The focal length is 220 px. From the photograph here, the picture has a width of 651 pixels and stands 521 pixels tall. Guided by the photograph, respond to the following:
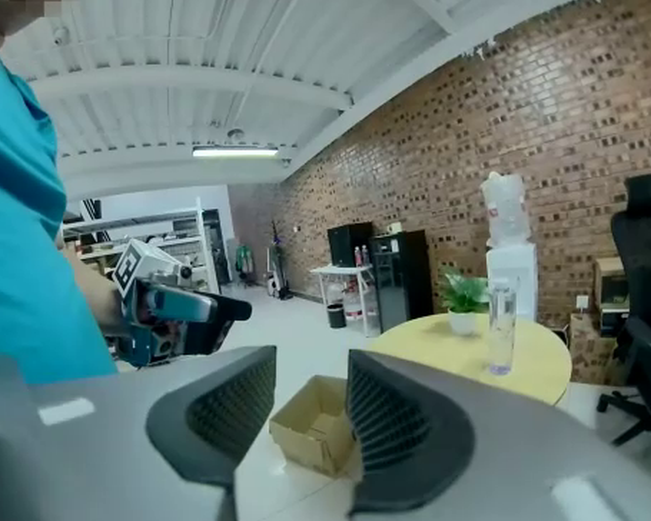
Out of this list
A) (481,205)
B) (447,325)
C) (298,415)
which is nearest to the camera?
(447,325)

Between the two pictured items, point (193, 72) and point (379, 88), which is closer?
point (193, 72)

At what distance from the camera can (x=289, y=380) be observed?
198.0cm

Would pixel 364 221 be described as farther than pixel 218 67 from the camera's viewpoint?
Yes

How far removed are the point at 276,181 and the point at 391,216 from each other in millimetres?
2864

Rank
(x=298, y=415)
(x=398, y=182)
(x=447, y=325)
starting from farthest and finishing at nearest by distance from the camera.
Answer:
(x=398, y=182)
(x=298, y=415)
(x=447, y=325)

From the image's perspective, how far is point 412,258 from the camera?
81.78 inches

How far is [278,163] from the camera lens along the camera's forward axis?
420.3 centimetres

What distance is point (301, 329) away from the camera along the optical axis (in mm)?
3021

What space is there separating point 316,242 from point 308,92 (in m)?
2.440

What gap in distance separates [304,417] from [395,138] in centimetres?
276.2

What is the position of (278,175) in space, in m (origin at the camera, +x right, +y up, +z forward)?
(-0.987, 1.780, 4.233)

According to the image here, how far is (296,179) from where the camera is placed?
4.094 metres

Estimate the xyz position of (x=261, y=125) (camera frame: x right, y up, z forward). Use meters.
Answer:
(-0.994, 2.094, 2.889)

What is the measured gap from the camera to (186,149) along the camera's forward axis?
115.67 inches

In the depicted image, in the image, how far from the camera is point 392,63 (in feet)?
6.218

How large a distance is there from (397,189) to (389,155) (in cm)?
42.4

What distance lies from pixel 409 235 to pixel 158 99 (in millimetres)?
3249

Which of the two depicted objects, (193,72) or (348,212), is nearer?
(193,72)

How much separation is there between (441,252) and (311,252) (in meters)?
2.546

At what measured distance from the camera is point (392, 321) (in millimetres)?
2220

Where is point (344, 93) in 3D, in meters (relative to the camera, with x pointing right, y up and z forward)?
(0.280, 2.299, 2.492)

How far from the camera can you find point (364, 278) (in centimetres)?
256.2
